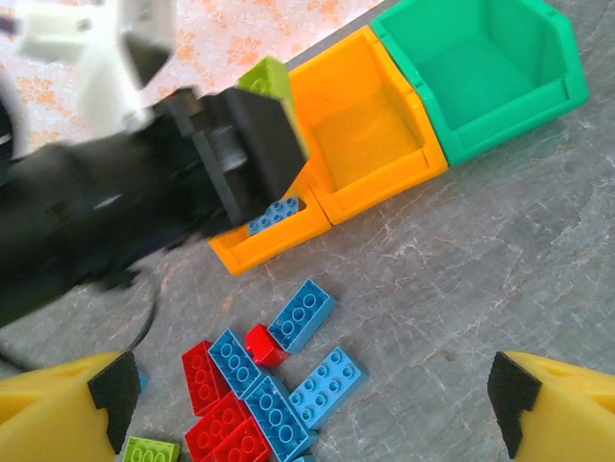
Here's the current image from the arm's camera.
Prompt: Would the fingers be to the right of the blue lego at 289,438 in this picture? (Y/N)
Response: Y

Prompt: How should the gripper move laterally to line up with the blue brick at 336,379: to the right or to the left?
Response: right

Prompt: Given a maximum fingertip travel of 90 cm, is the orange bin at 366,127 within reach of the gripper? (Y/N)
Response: Y

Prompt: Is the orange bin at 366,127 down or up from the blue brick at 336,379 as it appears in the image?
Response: up

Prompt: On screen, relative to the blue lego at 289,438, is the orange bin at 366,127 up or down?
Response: up

